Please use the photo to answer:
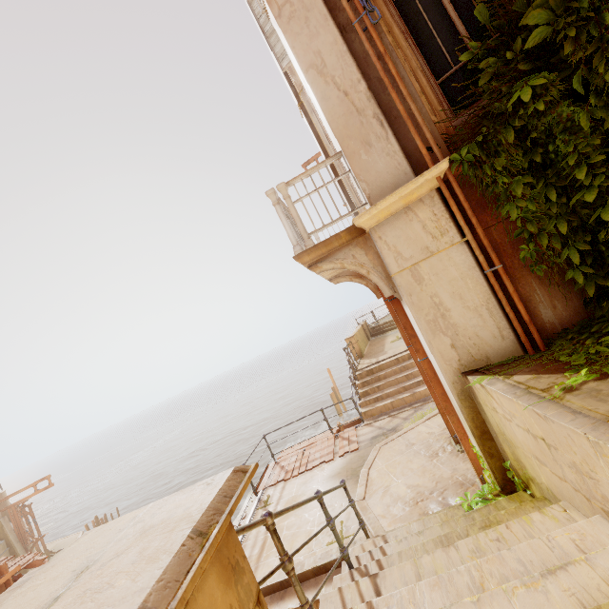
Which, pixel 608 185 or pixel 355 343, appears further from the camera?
pixel 355 343

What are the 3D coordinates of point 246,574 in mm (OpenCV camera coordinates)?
(-229, 1075, 1213)

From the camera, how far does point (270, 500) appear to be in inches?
317

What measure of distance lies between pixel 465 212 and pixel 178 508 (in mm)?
4059

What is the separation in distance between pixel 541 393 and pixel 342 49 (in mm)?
4785

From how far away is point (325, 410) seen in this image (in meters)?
40.8

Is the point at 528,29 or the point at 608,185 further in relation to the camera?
the point at 528,29

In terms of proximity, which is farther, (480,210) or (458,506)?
(458,506)

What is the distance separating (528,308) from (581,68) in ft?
7.71

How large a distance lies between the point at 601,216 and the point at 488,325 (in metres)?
1.51

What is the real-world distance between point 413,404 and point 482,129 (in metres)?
8.26

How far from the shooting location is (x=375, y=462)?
23.2ft

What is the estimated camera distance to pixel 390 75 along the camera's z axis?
4039mm

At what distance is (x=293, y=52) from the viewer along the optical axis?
4.52 metres

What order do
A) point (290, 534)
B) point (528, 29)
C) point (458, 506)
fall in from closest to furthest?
point (528, 29), point (458, 506), point (290, 534)

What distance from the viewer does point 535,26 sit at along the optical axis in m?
2.96

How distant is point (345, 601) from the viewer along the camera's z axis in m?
2.70

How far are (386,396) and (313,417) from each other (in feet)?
105

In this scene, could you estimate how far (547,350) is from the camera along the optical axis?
3.40m

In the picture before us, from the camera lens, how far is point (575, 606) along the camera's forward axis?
5.25 ft

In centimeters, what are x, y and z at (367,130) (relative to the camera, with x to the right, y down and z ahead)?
(87, -238, 418)

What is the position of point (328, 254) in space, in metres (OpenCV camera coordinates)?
(0.37, -0.75, 4.60)

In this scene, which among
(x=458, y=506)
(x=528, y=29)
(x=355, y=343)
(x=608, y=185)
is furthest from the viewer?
(x=355, y=343)
